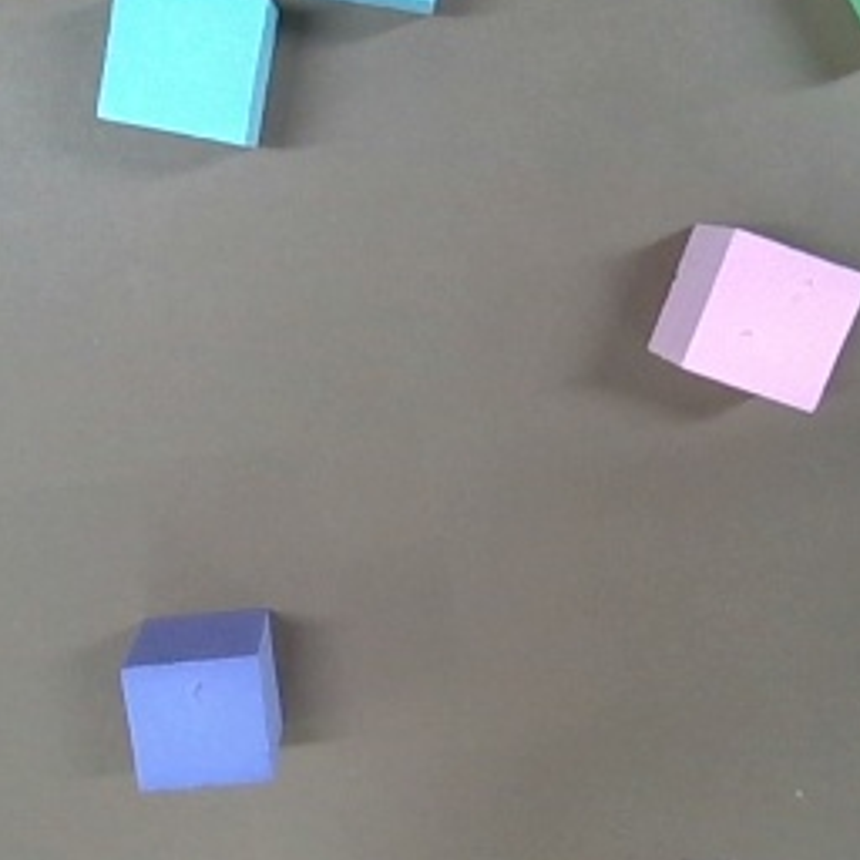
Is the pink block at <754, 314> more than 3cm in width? yes
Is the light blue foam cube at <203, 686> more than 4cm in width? yes
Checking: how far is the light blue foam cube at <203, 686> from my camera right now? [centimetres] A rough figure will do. ~57cm
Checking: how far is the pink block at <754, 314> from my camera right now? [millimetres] ~526mm
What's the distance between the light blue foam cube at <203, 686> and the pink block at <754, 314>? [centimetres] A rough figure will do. ~28cm
